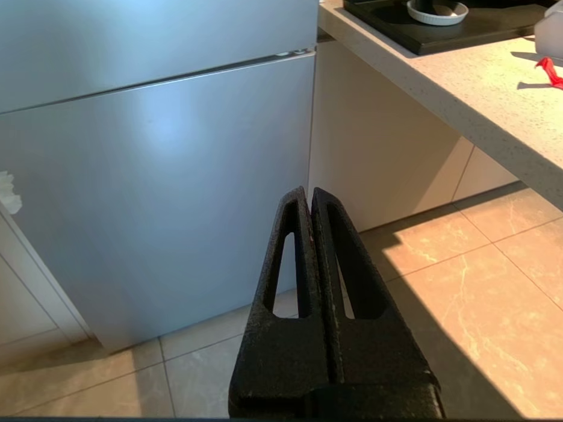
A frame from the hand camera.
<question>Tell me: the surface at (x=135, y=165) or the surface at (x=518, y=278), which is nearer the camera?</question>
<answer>The surface at (x=135, y=165).</answer>
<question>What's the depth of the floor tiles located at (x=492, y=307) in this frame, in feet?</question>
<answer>~4.1 ft.</answer>
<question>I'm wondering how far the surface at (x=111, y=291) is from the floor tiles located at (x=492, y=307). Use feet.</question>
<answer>~3.7 ft.</answer>
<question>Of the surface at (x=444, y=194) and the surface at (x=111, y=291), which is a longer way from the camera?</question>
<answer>The surface at (x=444, y=194).</answer>
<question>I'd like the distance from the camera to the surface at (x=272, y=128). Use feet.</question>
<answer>~2.7 ft.</answer>
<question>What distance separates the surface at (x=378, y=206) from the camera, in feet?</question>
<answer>~4.2 ft.</answer>
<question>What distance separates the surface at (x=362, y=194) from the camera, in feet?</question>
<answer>~3.9 ft.</answer>
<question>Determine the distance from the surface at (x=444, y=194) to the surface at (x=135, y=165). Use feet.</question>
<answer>~3.5 ft.</answer>
